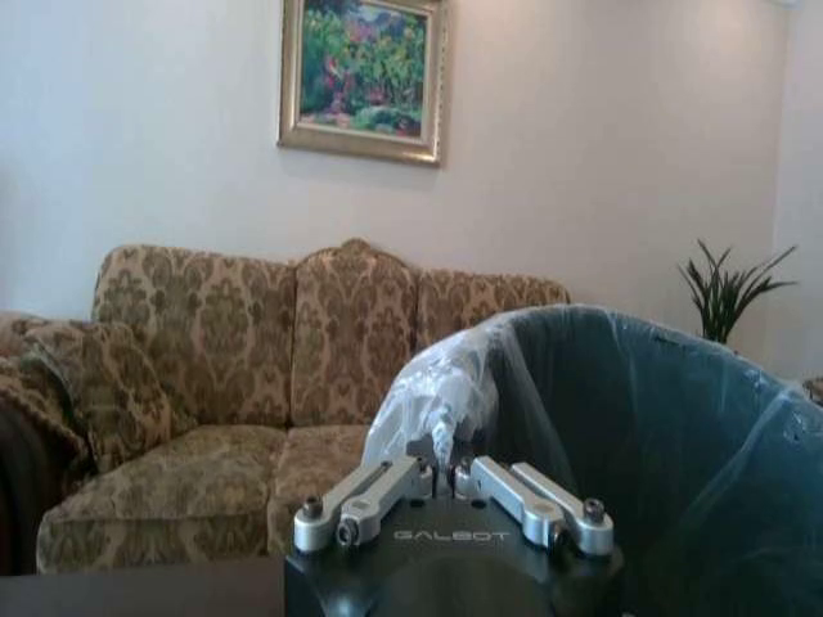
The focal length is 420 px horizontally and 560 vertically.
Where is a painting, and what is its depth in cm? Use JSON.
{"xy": [361, 89], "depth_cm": 208.6}
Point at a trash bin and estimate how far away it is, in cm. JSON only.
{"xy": [644, 417], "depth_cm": 27.4}
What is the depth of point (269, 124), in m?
2.01
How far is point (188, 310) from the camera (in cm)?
166.1
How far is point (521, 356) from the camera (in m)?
0.27
